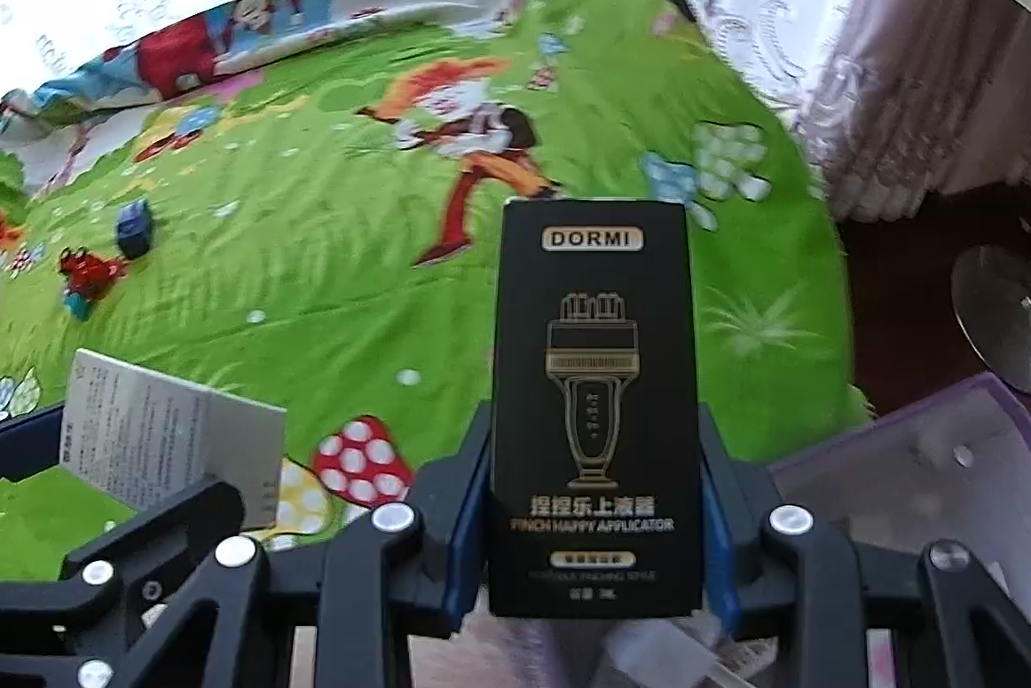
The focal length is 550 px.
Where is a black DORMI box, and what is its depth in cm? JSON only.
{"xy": [594, 519], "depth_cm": 8.8}
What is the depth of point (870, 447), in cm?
27.5
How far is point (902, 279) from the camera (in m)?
1.080
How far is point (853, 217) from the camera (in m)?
1.049
